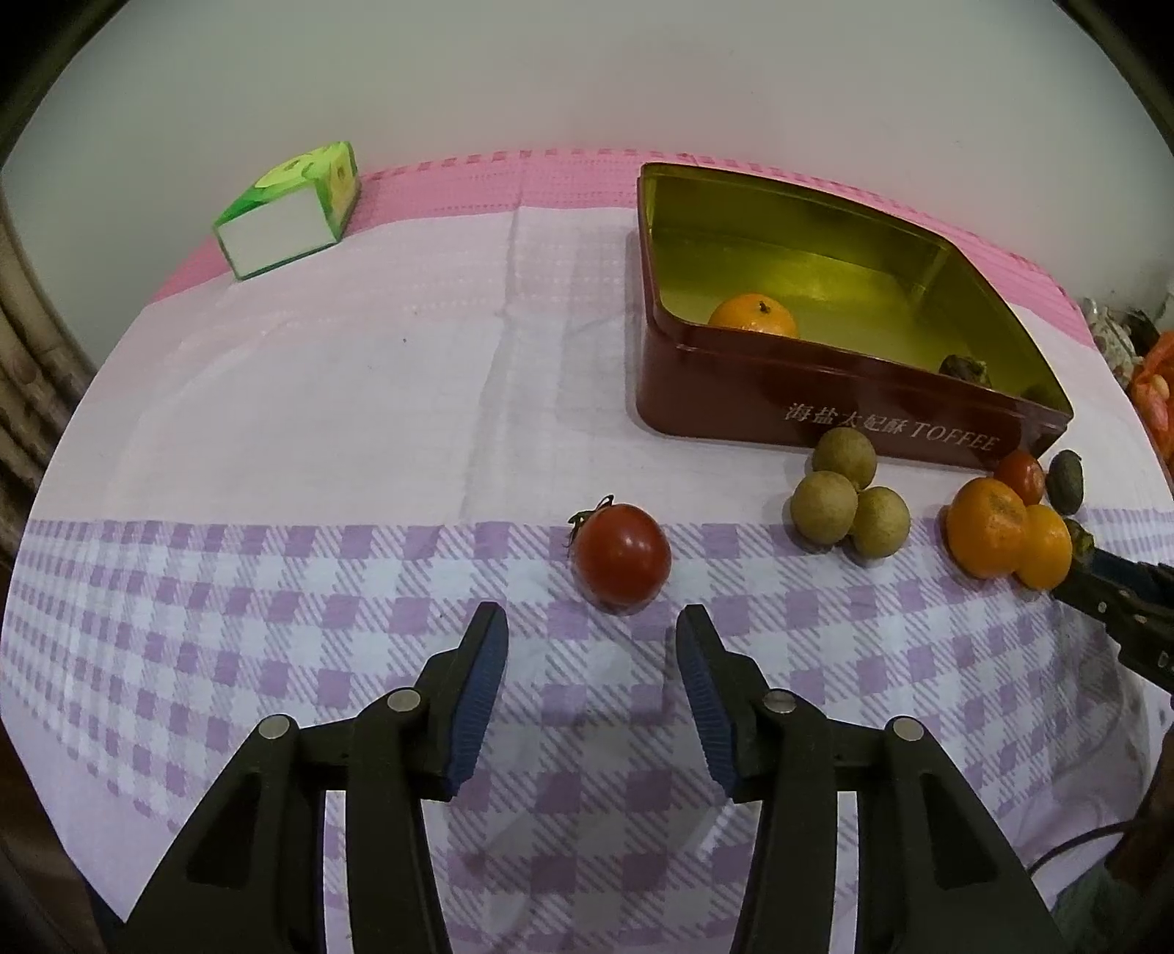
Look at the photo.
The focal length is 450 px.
> With x growing to the right, is centre_x minus the dark red toffee tin at x=844, y=415's x less than zero?
yes
> Where would you grab the dark red toffee tin at x=844, y=415, its left or right side, to pull it out toward the nearest side edge of the image?
right
